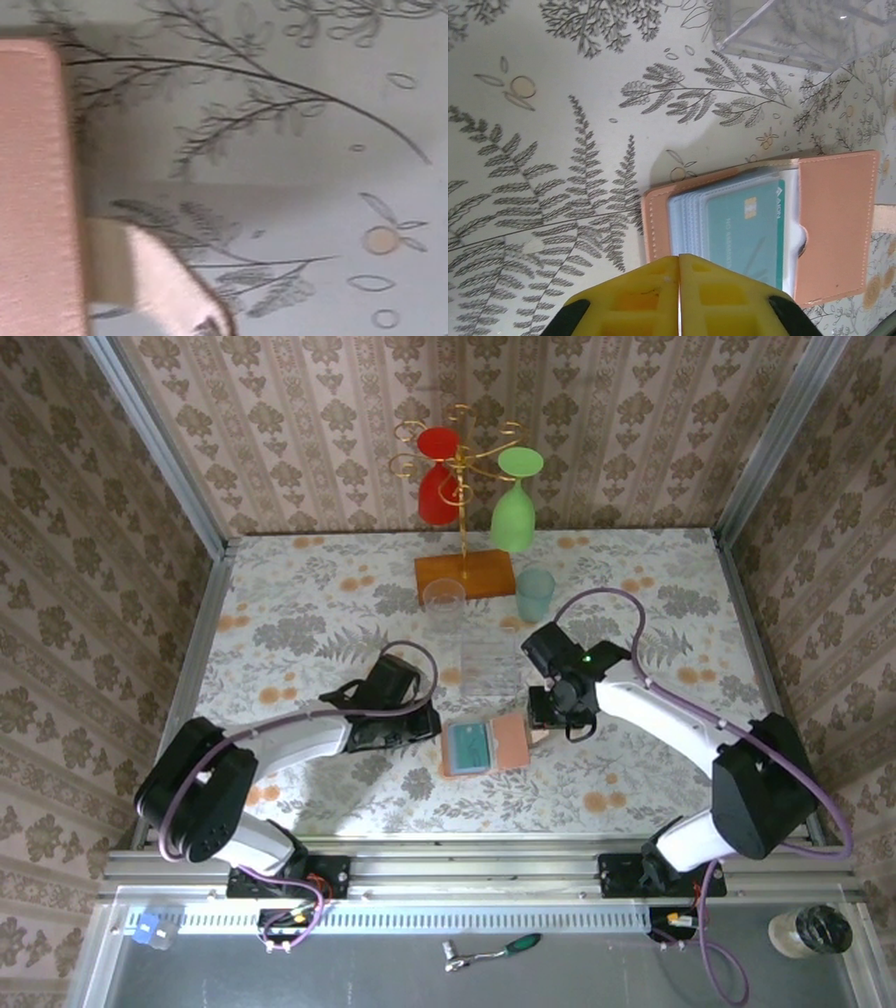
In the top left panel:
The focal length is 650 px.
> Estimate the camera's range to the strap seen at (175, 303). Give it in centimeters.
16.2 cm.
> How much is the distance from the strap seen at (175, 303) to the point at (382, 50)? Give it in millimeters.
Somewhere around 80 mm.
